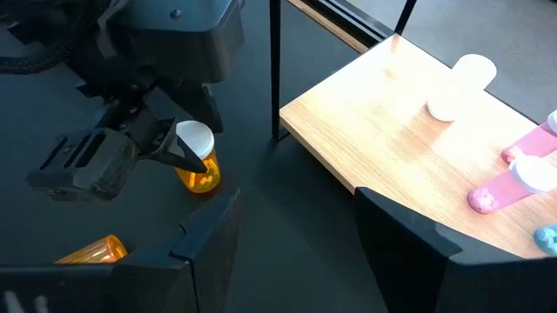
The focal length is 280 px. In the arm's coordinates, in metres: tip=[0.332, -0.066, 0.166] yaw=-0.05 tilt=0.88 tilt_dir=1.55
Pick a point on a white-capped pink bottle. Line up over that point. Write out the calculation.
White-capped pink bottle: at (536, 144)
Going straight down, the gripper lands at: (295, 269)
Offset right in the picture ≈ 0.206 m
Offset up in the picture ≈ 0.089 m
Picture right, in the arm's axes = (cos(yaw), sin(yaw)) = (cos(-0.05), sin(-0.05)) = (0.999, -0.050)
Picture up, in the arm's axes = (-sin(yaw), cos(yaw)) = (0.050, 0.999)
Move = offset right × picture right + offset up × picture up = 0.206 × (0.999, -0.050) + 0.089 × (0.050, 0.999) = (0.210, 0.079) m
Target = tip + move = (0.332, -0.066) + (0.210, 0.079) = (0.542, 0.013) m
Distance to move = √(0.210² + 0.079²) = 0.224 m
Lined up before moving (within 0.02 m)? 0.224 ≥ 0.02, so no
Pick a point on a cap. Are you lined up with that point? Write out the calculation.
Cap: at (534, 173)
Going straight down, the gripper lands at: (295, 269)
Offset right in the picture ≈ 0.163 m
Offset up in the picture ≈ 0.047 m
Picture right, in the arm's axes = (cos(yaw), sin(yaw)) = (cos(-0.05), sin(-0.05)) = (0.999, -0.050)
Picture up, in the arm's axes = (-sin(yaw), cos(yaw)) = (0.050, 0.999)
Move = offset right × picture right + offset up × picture up = 0.163 × (0.999, -0.050) + 0.047 × (0.050, 0.999) = (0.165, 0.039) m
Target = tip + move = (0.332, -0.066) + (0.165, 0.039) = (0.497, -0.027) m
Distance to move = √(0.165² + 0.039²) = 0.170 m
Lined up (within 0.02 m)? 0.170 ≥ 0.02, so no
